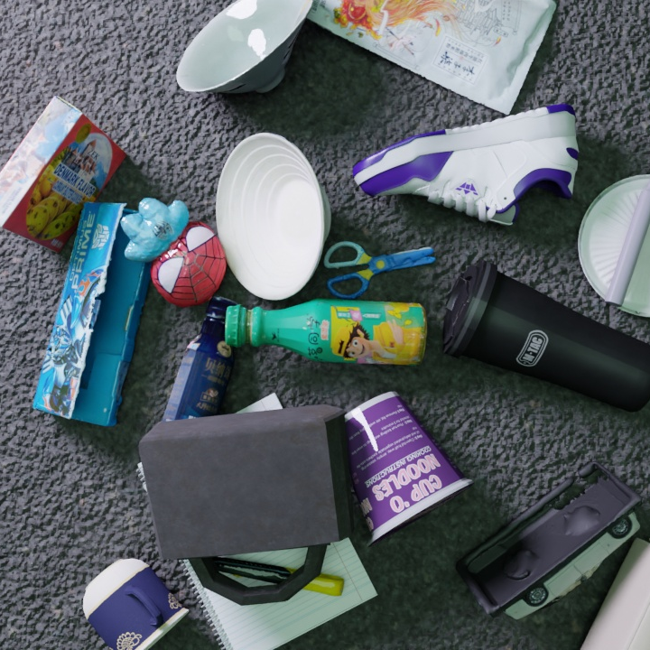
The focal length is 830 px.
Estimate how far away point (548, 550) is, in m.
0.821
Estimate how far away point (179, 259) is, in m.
0.873
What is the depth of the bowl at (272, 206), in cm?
89.7
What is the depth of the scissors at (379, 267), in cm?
92.7
